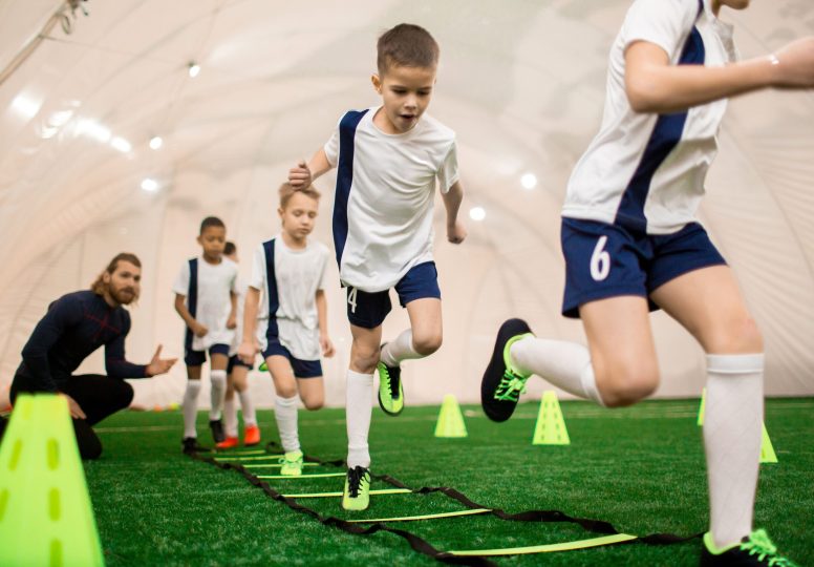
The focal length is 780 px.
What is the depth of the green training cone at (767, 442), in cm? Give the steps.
Edges: (764, 423), (764, 463)
Physical size ≈ 22.9 cm
Apparent size = 463 − 423 = 40 px
Distance from the camera = focal length × physical size ÷ apparent size = 780 × 22.9 ÷ 40 = 446.6 cm
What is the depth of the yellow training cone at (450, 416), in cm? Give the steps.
Edges: (450, 394), (450, 438)
Physical size ≈ 40.3 cm
Apparent size = 438 − 394 = 44 px
Distance from the camera = focal length × physical size ÷ apparent size = 780 × 40.3 ÷ 44 = 714.4 cm
